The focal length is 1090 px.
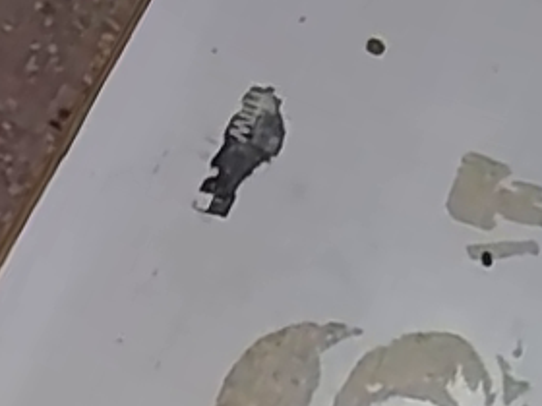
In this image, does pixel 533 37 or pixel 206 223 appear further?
pixel 533 37

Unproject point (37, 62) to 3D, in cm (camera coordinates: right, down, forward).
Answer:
(-27.2, -16.3, 126.0)

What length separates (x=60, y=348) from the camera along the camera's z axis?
28.1cm

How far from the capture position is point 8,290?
0.938 feet

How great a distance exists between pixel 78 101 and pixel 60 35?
12.6 centimetres

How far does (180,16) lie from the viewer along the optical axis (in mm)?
324

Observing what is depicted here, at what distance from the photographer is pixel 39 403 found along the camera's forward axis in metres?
0.274

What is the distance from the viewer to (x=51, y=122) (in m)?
1.209

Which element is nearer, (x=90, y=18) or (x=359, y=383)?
(x=359, y=383)

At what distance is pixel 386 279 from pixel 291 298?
2.6cm

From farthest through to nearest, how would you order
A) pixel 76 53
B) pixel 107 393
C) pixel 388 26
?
pixel 76 53 > pixel 388 26 > pixel 107 393

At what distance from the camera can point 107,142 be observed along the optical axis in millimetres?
308

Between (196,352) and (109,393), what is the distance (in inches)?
0.93

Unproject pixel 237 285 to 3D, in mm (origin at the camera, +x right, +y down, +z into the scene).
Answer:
(-9, 21, 291)

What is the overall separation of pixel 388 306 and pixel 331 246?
0.023 meters

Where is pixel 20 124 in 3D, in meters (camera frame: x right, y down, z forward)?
(-0.278, -0.087, 1.208)

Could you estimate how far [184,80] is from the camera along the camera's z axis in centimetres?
31.8

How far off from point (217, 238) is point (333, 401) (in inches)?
2.12

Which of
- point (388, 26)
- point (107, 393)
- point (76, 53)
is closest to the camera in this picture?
point (107, 393)

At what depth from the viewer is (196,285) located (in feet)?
0.948

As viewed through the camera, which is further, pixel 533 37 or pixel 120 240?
pixel 533 37

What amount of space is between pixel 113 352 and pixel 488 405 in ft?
0.312

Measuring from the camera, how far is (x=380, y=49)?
333mm
